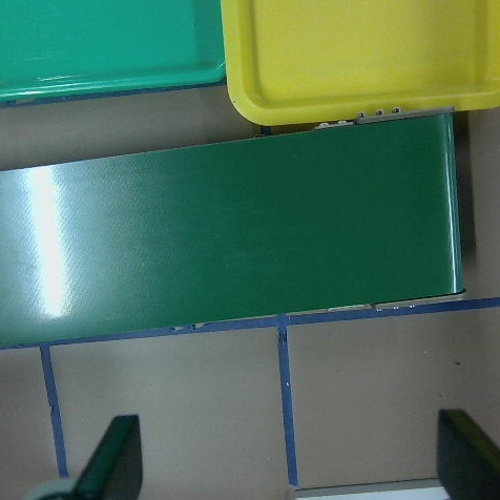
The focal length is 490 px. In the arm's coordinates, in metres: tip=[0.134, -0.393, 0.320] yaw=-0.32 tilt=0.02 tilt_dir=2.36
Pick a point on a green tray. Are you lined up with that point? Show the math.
Green tray: pixel (326, 219)
Spot straight below the gripper: (270, 284)
Offset right in the image ≈ 0.047 m
Offset up in the image ≈ 0.056 m
Image right, in the arm's axes = (cos(yaw), sin(yaw)) = (cos(-0.32), sin(-0.32)) = (0.949, -0.315)
Image up, in the arm's axes = (-sin(yaw), cos(yaw)) = (0.315, 0.949)
Move = offset right × image right + offset up × image up = 0.047 × (0.949, -0.315) + 0.056 × (0.315, 0.949) = (0.062, 0.038) m
Target = tip + move = (0.134, -0.393) + (0.062, 0.038) = (0.196, -0.355) m
Distance to move = √(0.062² + 0.038²) = 0.073 m
Lined up (within 0.02 m)? 0.073 ≥ 0.02, so no
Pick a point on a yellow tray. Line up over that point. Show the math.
Yellow tray: pixel (312, 58)
Spot straight below the gripper: (270, 284)
Offset right in the image ≈ 0.043 m
Offset up in the image ≈ 0.202 m
Image right, in the arm's axes = (cos(yaw), sin(yaw)) = (cos(-0.32), sin(-0.32)) = (0.949, -0.315)
Image up, in the arm's axes = (-sin(yaw), cos(yaw)) = (0.315, 0.949)
Move = offset right × image right + offset up × image up = 0.043 × (0.949, -0.315) + 0.202 × (0.315, 0.949) = (0.104, 0.178) m
Target = tip + move = (0.134, -0.393) + (0.104, 0.178) = (0.238, -0.215) m
Distance to move = √(0.104² + 0.178²) = 0.206 m
Lined up before the move (within 0.02 m)? 0.206 ≥ 0.02, so no
